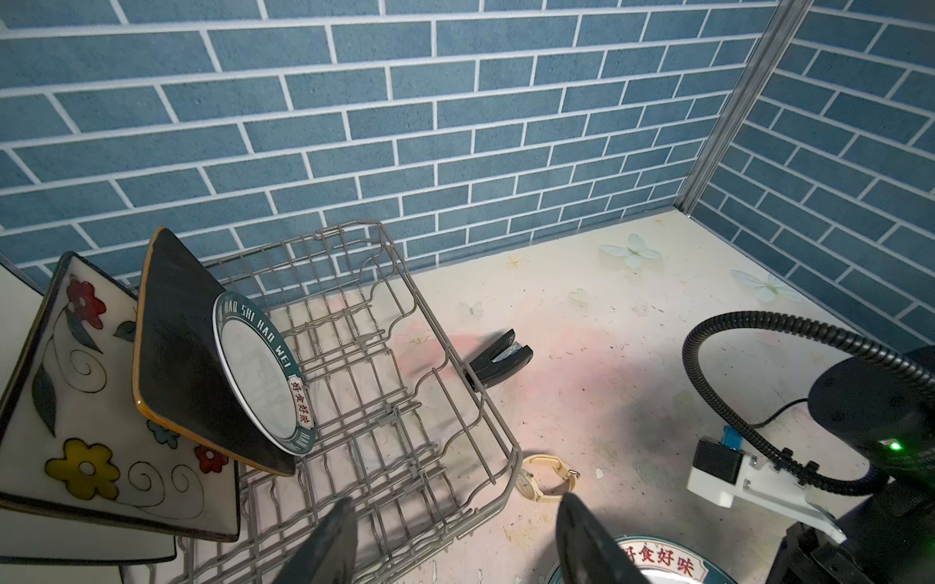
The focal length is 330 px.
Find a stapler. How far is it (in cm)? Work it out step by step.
Location: (499, 361)
Opposite edges: (489, 345), (512, 374)
Size in pixels = sqrt((512 - 489)^2 + (374 - 345)^2) = 37 px
Real size: about 4.9 cm
Distance from the camera = focal length * real size / size in pixels = 330 * 4.9 / 37 = 43.7 cm
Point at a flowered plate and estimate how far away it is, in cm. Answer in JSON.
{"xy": [75, 379], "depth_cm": 24.3}
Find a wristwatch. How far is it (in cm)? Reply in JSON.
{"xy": [544, 481], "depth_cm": 37.5}
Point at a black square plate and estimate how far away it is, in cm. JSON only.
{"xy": [173, 329], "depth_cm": 27.6}
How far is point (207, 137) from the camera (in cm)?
39.1
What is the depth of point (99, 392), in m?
0.257
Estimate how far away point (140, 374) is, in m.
0.221
